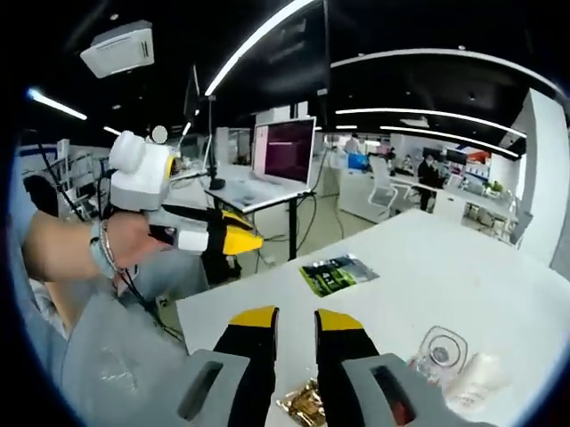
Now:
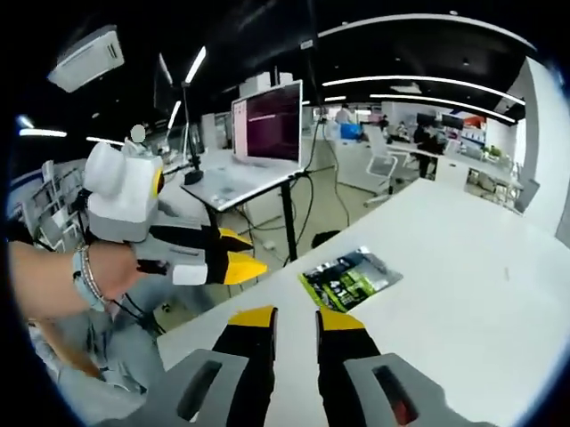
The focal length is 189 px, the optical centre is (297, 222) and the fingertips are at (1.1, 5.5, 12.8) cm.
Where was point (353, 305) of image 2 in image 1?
[337, 289]
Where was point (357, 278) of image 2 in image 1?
[343, 274]
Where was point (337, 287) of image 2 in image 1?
[327, 278]
